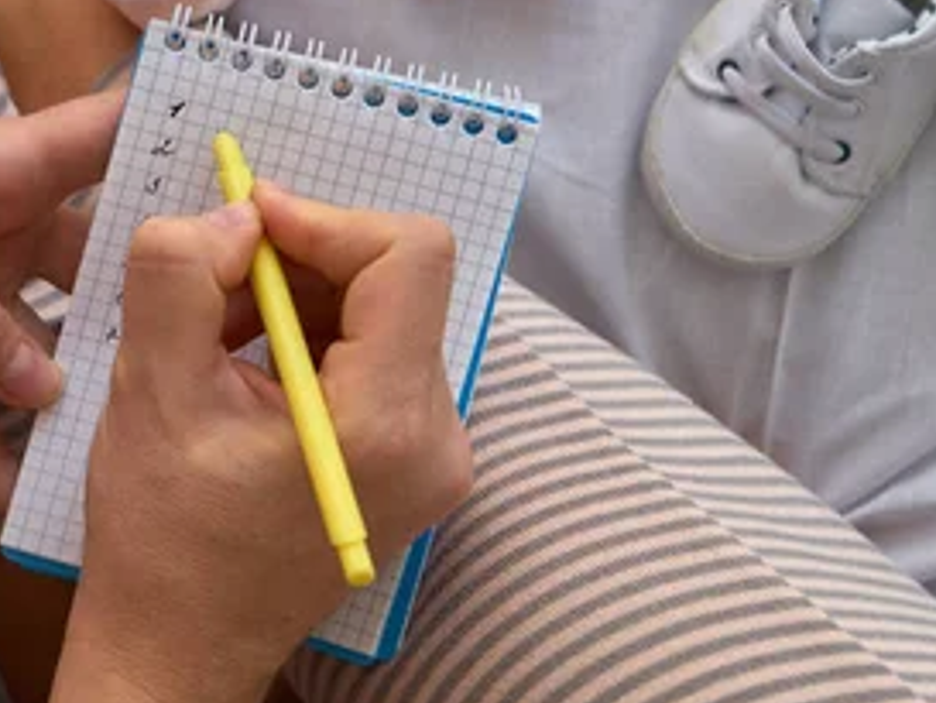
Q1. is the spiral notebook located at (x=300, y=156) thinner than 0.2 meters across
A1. yep

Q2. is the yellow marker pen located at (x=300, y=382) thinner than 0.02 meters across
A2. yep

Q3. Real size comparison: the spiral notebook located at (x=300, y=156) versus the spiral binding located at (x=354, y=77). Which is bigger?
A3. spiral notebook

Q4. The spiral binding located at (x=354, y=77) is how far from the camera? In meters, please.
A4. 0.724

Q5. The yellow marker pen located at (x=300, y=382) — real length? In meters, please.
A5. 0.111

